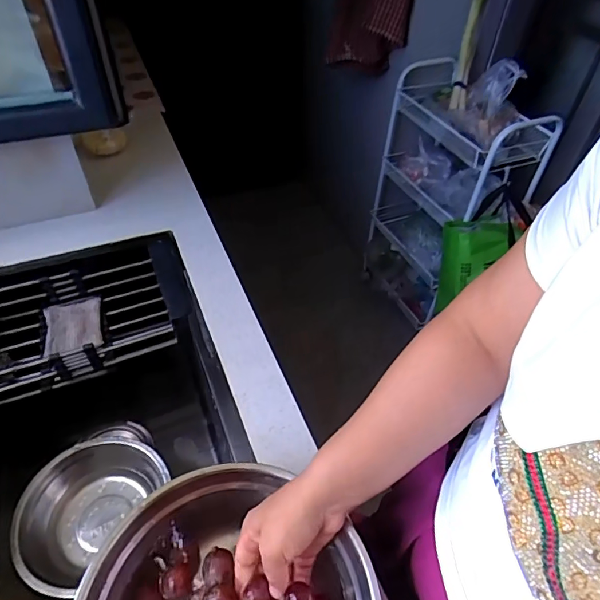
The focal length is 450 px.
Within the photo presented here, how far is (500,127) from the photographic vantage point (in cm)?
116.0

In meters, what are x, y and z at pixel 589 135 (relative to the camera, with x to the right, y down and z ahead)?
(0.810, -0.458, 1.266)

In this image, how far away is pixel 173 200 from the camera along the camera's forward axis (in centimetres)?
89.9

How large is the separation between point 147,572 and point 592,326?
0.430 meters

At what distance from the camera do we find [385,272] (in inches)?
65.85

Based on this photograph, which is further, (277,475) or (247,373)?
(247,373)

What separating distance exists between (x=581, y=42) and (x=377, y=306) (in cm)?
105.0

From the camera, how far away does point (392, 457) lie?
399 mm

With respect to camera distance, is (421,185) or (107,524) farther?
(421,185)

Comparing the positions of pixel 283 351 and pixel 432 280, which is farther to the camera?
pixel 283 351

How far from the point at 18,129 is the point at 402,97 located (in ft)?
3.376

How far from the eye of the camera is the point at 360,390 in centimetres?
172.5

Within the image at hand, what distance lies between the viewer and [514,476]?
257 millimetres

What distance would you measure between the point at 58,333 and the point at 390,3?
3.826 ft

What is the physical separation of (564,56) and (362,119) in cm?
64.0

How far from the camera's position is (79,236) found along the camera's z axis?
2.757 ft

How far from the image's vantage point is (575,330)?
25.3 centimetres

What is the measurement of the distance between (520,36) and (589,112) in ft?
0.964

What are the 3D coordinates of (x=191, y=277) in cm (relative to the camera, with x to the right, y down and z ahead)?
(-18.2, -3.7, 76.2)

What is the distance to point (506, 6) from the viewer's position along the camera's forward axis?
3.770 feet

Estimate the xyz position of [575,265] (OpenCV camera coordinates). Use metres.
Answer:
(0.153, -0.019, 0.251)

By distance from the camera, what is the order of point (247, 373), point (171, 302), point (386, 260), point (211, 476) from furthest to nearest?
point (386, 260), point (171, 302), point (247, 373), point (211, 476)

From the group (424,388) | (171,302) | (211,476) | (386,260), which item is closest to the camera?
(424,388)
